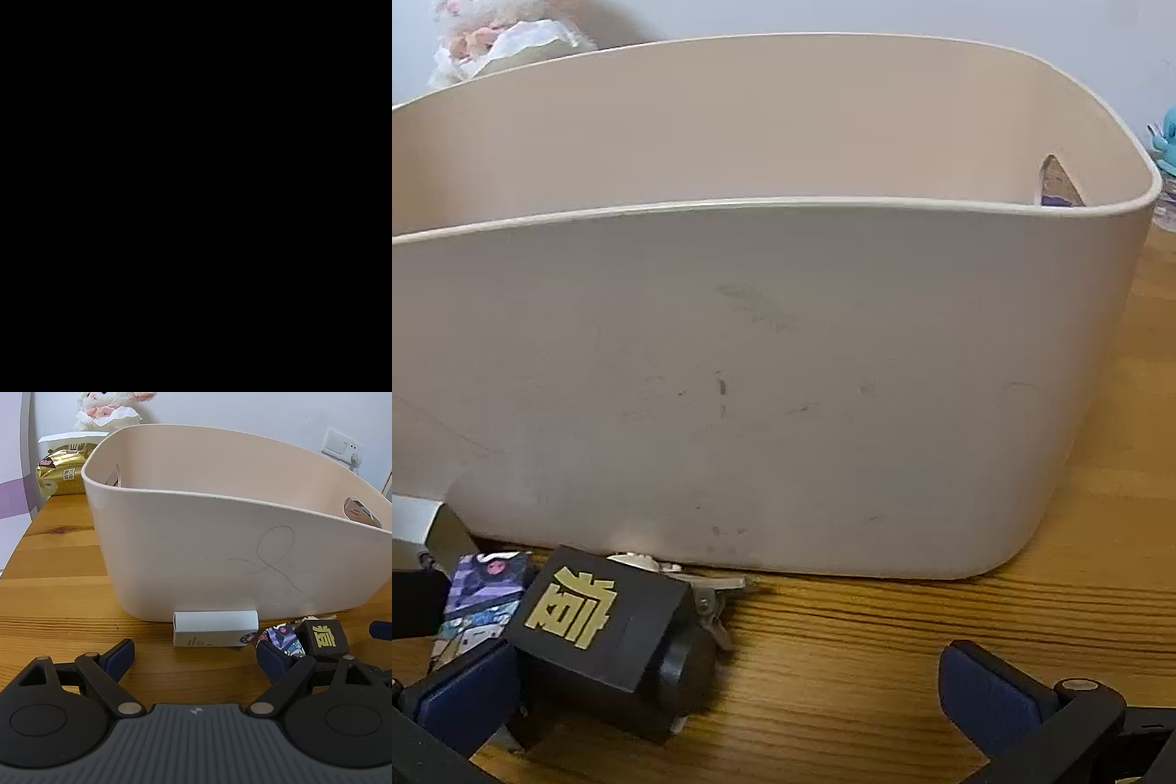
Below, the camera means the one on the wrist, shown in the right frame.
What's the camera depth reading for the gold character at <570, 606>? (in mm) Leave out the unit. 141
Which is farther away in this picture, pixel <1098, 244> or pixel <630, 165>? pixel <630, 165>
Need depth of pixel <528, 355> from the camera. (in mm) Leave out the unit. 122
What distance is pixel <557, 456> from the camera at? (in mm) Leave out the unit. 143
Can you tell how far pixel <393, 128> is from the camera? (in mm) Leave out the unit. 256
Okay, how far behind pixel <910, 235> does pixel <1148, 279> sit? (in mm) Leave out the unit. 213
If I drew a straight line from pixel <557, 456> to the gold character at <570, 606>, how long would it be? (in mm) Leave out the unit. 35
